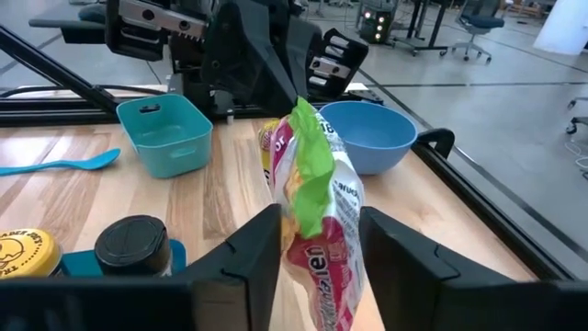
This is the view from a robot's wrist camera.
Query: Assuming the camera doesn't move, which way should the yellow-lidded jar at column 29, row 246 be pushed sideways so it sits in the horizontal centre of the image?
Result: right
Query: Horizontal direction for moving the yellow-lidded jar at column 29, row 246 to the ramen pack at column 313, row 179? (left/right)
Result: right
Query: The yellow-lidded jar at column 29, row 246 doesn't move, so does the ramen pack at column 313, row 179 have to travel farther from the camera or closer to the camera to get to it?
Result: farther
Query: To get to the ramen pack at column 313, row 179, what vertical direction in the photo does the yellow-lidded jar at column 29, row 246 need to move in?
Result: up
